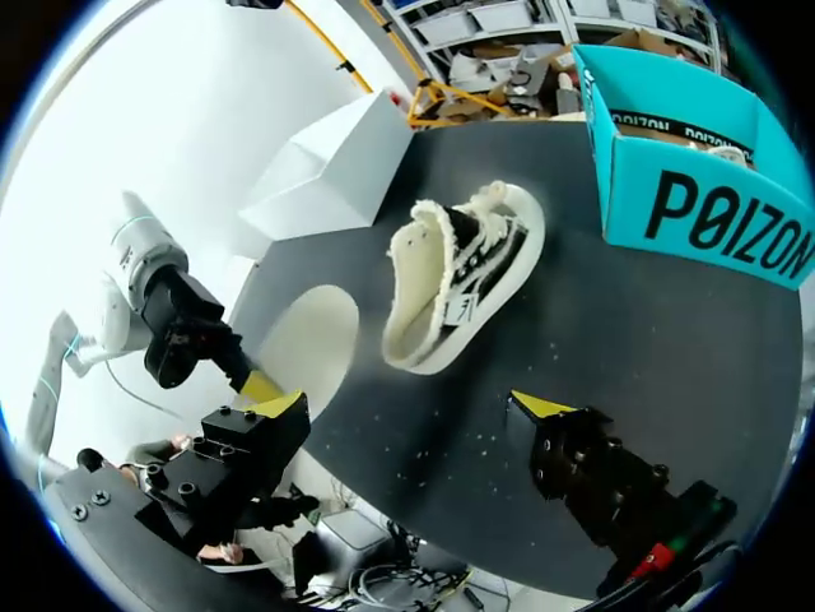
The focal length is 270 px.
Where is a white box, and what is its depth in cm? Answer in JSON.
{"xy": [326, 181], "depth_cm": 37.8}
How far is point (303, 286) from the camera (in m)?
0.513
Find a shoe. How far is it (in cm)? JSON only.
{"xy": [462, 258], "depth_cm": 23.1}
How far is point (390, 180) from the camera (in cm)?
50.3
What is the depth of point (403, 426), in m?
0.298
